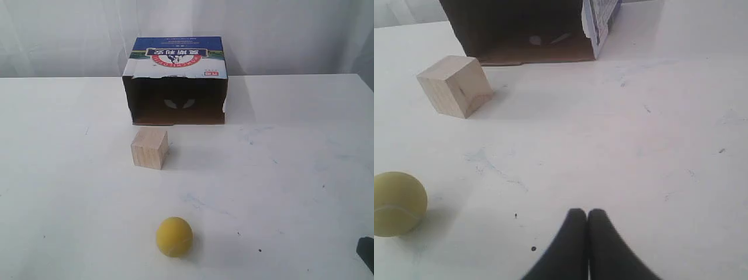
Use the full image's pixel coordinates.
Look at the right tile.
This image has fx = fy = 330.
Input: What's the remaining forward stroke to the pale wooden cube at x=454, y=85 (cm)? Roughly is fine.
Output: Looks like 34 centimetres.
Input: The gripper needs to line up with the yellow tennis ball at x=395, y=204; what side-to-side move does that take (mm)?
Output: 156 millimetres left, more or less.
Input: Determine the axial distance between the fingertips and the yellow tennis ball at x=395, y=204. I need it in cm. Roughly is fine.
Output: Looks like 15 centimetres.
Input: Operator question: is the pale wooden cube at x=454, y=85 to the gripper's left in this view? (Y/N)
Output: Y
